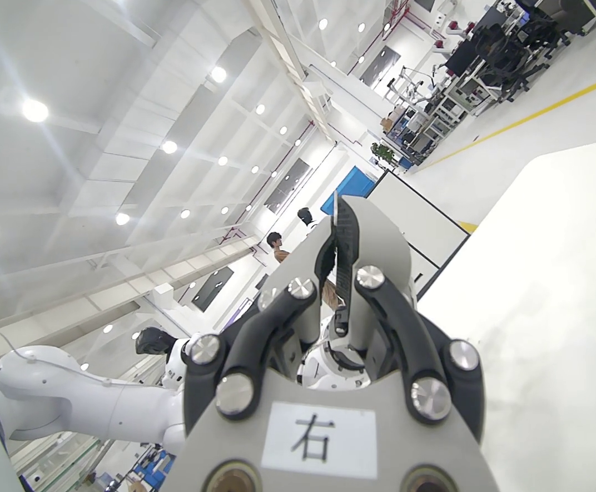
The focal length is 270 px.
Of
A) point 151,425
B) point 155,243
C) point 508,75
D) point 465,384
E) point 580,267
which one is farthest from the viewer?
point 155,243

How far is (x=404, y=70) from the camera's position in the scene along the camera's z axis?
16.112ft

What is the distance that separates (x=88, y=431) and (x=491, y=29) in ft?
16.202

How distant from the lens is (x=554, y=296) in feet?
0.856

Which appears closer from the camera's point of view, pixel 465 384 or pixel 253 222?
pixel 465 384

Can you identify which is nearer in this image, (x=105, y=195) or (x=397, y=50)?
(x=105, y=195)

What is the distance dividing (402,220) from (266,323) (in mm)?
2028

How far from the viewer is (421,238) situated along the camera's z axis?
6.348 ft

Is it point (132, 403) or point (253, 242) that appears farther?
point (253, 242)

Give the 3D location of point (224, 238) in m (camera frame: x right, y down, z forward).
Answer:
(-1.688, -0.174, 6.459)

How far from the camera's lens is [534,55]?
2.892 meters

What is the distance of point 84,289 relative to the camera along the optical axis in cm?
415.4

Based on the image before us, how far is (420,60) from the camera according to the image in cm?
480.4

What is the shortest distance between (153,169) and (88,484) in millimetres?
4491

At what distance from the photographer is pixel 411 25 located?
187.47 inches

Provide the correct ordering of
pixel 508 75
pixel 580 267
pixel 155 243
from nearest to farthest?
pixel 580 267
pixel 508 75
pixel 155 243

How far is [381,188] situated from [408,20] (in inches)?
211.72

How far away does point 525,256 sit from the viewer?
1.112 feet

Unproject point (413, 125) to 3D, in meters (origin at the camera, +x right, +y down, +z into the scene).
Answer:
(2.271, -2.343, 4.796)

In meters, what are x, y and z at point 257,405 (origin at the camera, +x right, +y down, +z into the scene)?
(-0.009, 0.035, 0.062)

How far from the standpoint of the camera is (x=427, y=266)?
1945mm

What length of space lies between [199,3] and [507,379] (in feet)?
11.969

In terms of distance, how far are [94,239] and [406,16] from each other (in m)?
6.962
